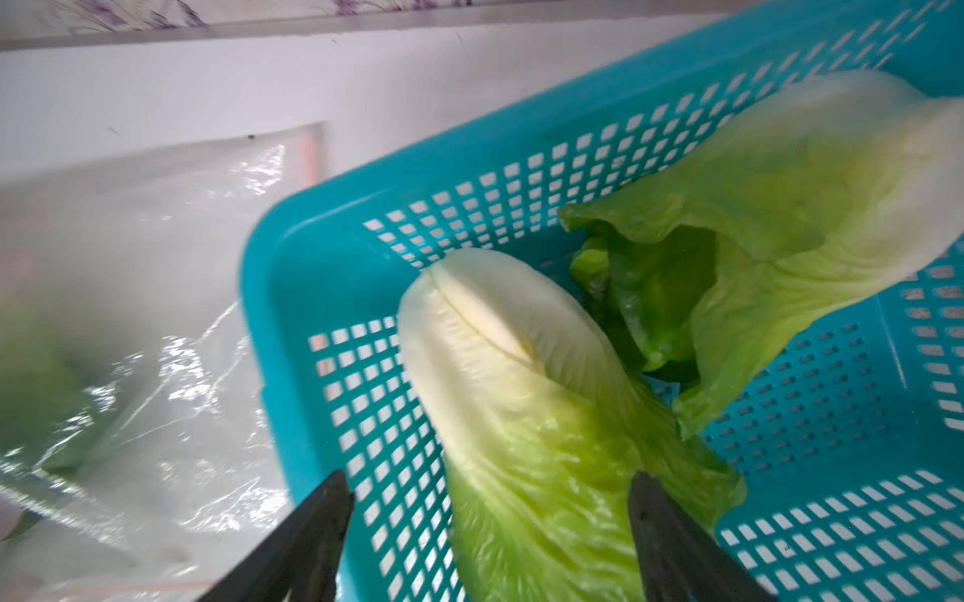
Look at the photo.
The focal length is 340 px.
Q1. quick depth q: does the cabbage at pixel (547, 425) need to go farther from the cam or closer to the cam to get to the basket at pixel (841, 433)?
A1. farther

Q2. With the wrist camera held in place, toward which side should the basket at pixel (841, 433) be moved to centre it horizontally in the image?
A2. left

Q3. Taking the cabbage as the reference point, is the basket at pixel (841, 433) to the right or to the left in the picture?
A3. right

